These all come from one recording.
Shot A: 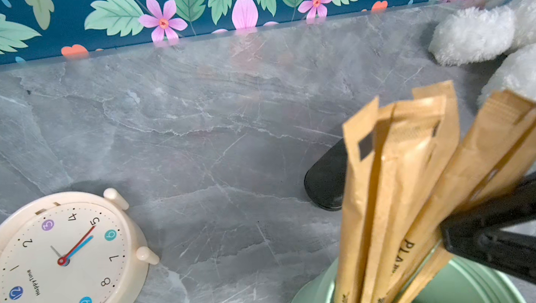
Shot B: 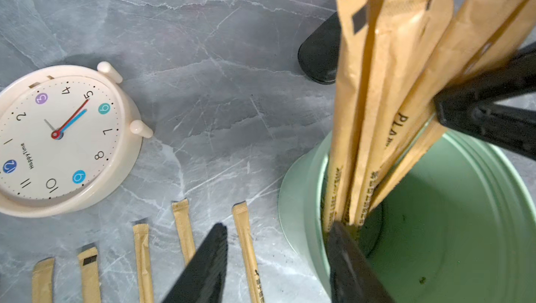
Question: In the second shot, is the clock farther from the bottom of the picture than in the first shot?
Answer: yes

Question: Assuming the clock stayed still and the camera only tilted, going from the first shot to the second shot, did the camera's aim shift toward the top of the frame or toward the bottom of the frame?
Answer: toward the bottom of the frame

